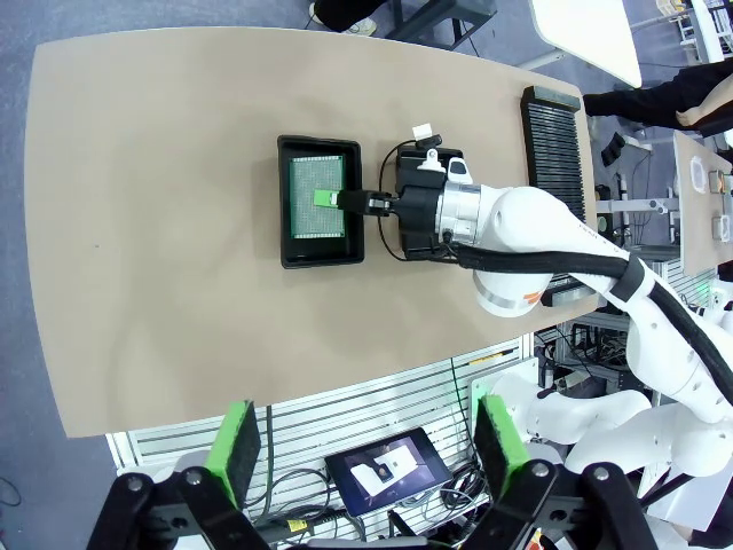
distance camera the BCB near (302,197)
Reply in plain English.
60.5cm from the camera.
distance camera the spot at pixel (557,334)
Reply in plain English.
207.3cm from the camera.
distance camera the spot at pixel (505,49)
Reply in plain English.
194.3cm from the camera.
